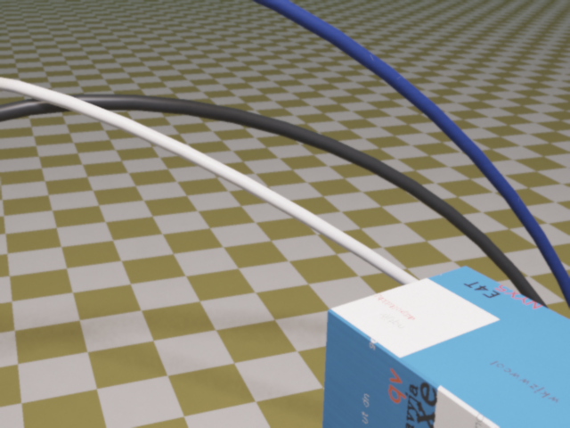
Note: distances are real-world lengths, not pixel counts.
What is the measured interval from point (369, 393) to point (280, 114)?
1019mm

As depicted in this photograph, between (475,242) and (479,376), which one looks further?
(475,242)

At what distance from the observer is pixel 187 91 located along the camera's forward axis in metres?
1.373

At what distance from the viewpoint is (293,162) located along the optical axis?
1010 millimetres

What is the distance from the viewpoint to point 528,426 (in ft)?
0.643

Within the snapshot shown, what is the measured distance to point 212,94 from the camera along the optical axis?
4.455 feet

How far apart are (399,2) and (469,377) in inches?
102.54

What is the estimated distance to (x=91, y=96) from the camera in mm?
370

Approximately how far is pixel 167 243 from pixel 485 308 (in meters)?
0.543

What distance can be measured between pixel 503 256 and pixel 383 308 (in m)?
0.219

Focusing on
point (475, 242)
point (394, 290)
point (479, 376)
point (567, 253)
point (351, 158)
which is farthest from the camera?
point (567, 253)

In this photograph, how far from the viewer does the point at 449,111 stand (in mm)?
1273

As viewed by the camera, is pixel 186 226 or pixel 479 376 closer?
pixel 479 376

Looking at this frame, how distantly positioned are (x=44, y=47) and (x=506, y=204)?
1232 mm

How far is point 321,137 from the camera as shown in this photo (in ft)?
1.354

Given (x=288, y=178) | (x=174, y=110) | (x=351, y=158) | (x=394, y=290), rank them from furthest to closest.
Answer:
(x=288, y=178) → (x=351, y=158) → (x=174, y=110) → (x=394, y=290)

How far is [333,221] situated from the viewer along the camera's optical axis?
0.826 meters

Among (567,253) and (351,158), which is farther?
(567,253)

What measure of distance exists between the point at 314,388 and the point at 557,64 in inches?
52.84

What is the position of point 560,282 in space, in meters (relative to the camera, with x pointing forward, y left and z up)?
(0.411, -0.147, -0.036)

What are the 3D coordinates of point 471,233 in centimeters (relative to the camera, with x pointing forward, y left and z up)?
(44.4, -10.8, -1.1)

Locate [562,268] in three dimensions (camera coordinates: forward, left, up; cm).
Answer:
(40.7, -14.7, -2.9)

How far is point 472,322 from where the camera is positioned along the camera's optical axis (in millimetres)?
245
